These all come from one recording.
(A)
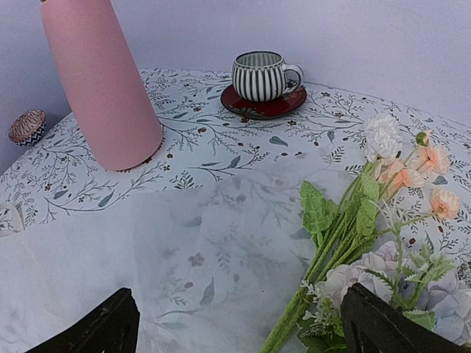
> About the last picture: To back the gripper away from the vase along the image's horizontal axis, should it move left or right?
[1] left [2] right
2
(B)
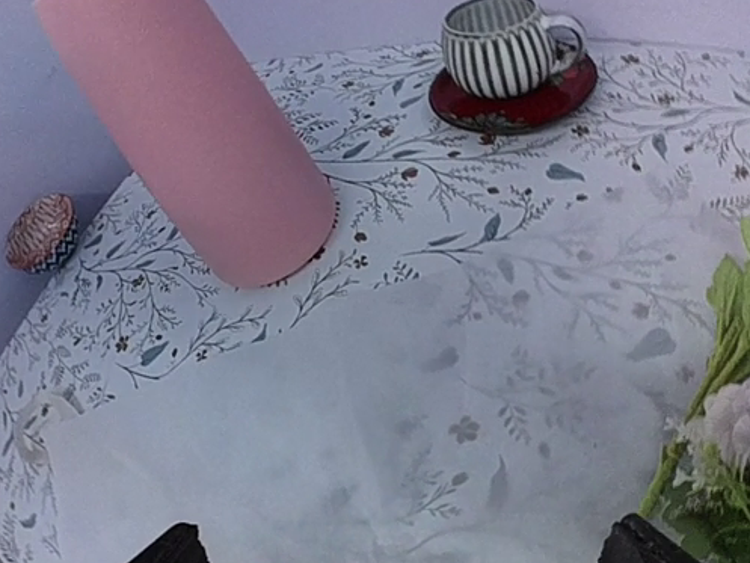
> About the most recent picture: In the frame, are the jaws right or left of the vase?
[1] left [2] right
2
